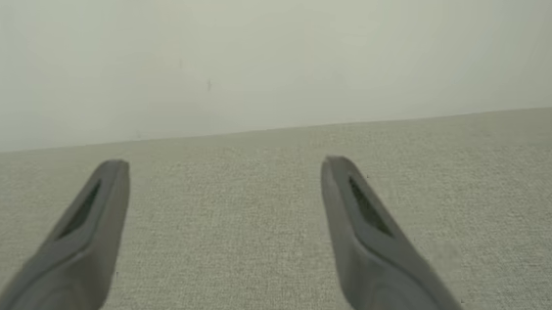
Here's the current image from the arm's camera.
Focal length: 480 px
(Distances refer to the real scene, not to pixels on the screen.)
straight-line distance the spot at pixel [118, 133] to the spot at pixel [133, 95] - 2.6 inches
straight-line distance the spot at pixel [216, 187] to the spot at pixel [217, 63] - 12.0 inches
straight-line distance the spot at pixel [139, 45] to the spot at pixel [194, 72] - 3.3 inches
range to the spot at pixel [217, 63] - 25.7 inches
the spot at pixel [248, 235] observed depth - 13.0 inches
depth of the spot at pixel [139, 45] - 25.5 inches
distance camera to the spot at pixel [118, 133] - 27.8 inches
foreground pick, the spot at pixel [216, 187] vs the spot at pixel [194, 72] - The spot at pixel [216, 187]
